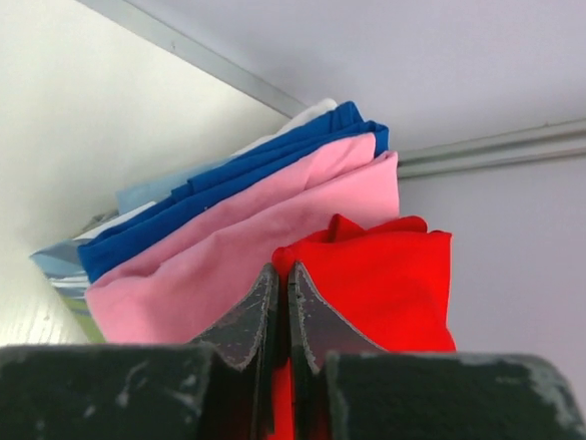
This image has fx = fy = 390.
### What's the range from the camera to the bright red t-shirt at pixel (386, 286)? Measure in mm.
241 millimeters

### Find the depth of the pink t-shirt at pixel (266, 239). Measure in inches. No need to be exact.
9 inches

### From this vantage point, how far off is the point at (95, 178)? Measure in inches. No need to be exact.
10 inches

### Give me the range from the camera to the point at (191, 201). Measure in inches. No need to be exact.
9 inches

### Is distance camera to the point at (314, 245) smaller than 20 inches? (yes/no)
yes

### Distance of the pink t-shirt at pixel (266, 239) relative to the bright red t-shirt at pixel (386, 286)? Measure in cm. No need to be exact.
8 centimeters

